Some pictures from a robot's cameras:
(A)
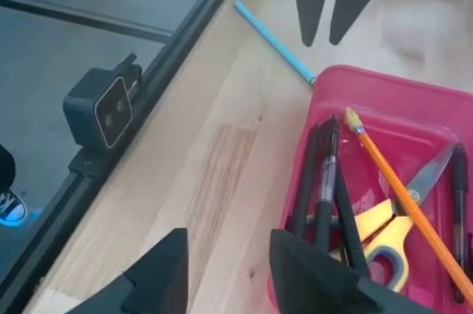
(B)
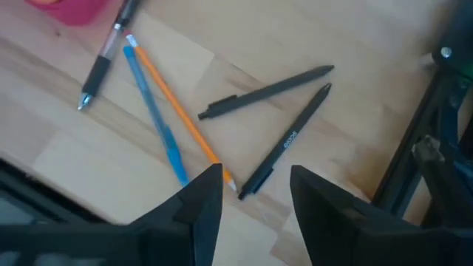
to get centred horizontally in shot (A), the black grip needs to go left.
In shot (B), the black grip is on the left.
